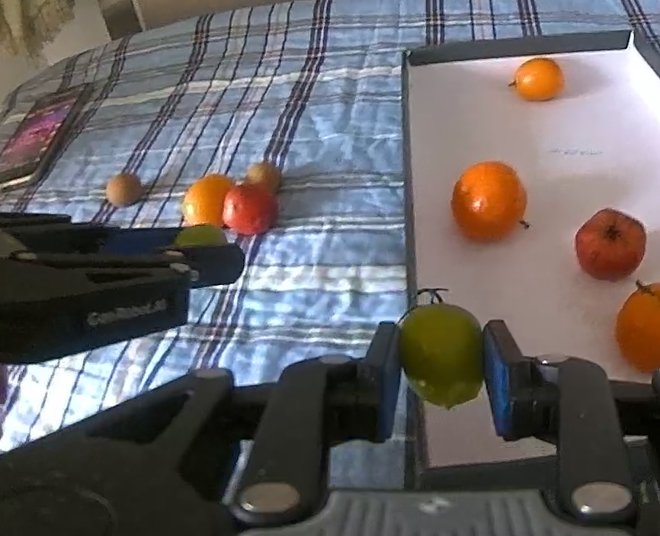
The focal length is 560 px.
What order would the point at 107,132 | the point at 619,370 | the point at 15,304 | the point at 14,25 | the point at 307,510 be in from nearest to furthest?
the point at 307,510 < the point at 15,304 < the point at 619,370 < the point at 107,132 < the point at 14,25

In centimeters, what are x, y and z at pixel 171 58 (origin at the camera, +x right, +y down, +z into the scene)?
(-16.8, -20.5, 53.3)

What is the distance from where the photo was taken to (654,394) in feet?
0.260

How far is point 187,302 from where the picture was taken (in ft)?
0.646

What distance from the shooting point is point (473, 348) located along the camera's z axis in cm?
13.2

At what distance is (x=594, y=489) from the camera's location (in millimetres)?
56

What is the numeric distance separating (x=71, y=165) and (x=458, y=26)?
36.4cm

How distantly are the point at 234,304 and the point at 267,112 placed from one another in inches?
7.43

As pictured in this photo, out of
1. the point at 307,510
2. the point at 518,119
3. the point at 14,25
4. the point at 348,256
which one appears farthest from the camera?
the point at 14,25

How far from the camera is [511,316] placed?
24.9cm

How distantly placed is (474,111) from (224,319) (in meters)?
0.213

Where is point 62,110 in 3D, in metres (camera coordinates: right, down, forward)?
(-0.280, -0.148, 0.520)

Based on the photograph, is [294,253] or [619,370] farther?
[294,253]

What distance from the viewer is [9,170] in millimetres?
463

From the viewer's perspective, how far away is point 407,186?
27.3 cm

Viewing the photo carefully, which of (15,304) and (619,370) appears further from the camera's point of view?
(619,370)

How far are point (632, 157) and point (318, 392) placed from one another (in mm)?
294

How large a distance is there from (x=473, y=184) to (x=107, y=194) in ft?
0.847

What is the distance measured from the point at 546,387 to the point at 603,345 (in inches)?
6.19

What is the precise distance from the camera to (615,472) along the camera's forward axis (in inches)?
2.32

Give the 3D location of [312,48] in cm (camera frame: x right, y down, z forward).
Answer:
(-2.0, -19.6, 48.7)

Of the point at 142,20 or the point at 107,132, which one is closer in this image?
the point at 107,132

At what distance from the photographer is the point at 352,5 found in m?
0.496
